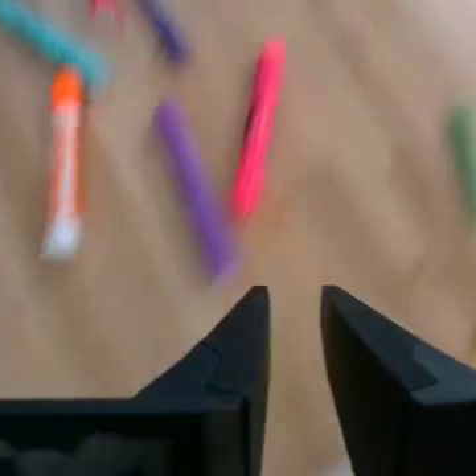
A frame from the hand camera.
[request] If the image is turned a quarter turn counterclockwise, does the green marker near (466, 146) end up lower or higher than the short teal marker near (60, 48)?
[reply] higher
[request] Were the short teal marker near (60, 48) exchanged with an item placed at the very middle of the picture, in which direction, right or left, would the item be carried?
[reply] left
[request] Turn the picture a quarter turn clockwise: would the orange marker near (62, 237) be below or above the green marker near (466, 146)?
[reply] above
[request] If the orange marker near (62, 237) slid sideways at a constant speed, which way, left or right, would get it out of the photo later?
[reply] right
